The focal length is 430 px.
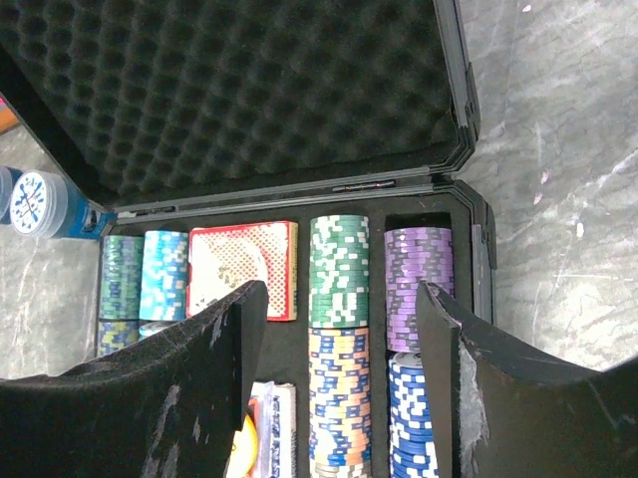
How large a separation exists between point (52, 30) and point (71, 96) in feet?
0.16

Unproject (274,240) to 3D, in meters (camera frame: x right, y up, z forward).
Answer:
(-0.029, -0.001, 0.294)

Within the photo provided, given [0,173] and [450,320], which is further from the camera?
[0,173]

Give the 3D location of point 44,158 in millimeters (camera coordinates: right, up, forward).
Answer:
(-336, 99, 559)

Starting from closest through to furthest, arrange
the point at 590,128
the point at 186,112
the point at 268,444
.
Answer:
1. the point at 590,128
2. the point at 268,444
3. the point at 186,112

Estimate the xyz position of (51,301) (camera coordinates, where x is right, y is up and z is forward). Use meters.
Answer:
(-0.308, -0.072, 0.526)

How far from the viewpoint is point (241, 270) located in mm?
300

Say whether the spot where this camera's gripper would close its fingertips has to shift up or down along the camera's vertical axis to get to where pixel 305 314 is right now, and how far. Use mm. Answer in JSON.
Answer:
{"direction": "down", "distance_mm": 31}

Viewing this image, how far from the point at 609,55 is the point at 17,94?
41.9 centimetres

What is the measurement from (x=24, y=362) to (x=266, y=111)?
1.535 feet

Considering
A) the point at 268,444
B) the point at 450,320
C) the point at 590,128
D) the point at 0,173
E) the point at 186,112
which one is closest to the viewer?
the point at 450,320

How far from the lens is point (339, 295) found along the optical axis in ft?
0.84

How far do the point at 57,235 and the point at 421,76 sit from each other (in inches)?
15.16

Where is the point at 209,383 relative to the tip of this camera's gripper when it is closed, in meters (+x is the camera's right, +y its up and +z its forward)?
(-0.031, -0.013, -0.053)

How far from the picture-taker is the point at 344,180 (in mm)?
273

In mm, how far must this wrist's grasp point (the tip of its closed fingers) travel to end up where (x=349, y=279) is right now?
108

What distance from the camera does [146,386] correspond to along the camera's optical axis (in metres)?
0.07

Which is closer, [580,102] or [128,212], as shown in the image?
[580,102]

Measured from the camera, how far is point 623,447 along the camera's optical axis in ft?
0.12

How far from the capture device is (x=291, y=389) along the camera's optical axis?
281 millimetres

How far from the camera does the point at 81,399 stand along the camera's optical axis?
54 mm

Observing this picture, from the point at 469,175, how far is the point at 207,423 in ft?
0.81

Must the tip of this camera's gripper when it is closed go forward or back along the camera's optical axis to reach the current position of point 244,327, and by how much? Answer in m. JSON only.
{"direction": "back", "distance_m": 0.026}

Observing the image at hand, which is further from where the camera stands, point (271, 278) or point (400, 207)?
point (271, 278)

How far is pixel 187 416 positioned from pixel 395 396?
0.571 ft

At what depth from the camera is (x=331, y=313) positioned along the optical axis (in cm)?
25.5

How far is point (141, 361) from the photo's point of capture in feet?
0.27
